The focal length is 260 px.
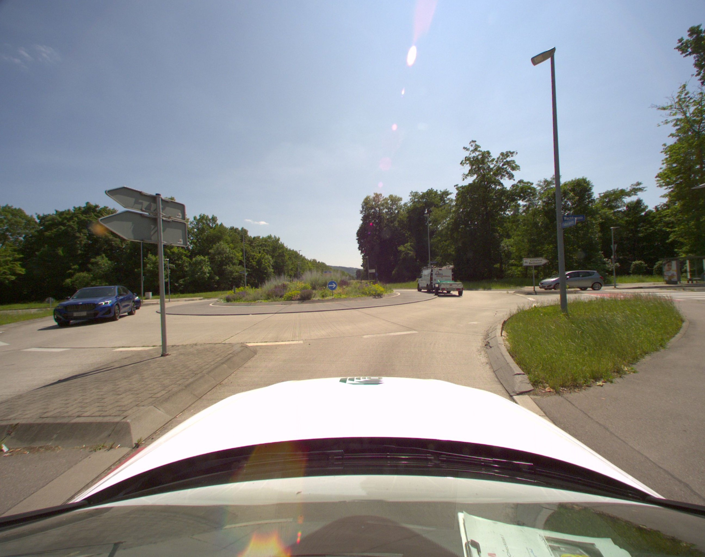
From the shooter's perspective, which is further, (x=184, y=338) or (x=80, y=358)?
(x=184, y=338)

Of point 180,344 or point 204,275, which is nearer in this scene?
point 180,344

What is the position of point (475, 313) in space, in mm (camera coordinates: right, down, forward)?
(4405, 1352, 9875)

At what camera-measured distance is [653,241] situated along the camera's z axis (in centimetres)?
4164

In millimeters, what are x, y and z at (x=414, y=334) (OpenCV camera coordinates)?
(1461, 1456, 6734)

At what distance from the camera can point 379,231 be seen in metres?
61.3

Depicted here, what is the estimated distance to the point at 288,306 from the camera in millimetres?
13763

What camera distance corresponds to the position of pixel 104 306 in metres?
11.5

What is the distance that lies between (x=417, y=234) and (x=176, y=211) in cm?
5963

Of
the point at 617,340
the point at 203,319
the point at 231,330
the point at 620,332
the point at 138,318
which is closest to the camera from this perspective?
the point at 617,340

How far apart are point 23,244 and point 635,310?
8821 centimetres

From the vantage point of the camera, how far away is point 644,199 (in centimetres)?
4018

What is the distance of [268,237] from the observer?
7890 centimetres

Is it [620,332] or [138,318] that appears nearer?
[620,332]

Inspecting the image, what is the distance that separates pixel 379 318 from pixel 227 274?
54236mm

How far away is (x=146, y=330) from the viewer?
8.91 metres

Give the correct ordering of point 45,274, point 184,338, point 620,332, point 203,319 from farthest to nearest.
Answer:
1. point 45,274
2. point 203,319
3. point 184,338
4. point 620,332

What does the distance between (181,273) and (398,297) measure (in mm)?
46374

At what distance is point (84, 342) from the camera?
7.51 metres

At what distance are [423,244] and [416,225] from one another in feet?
16.3

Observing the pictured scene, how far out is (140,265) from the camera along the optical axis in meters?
46.0

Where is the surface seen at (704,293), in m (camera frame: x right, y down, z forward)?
(19.08, 0.92, 14.50)

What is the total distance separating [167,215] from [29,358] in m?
4.98
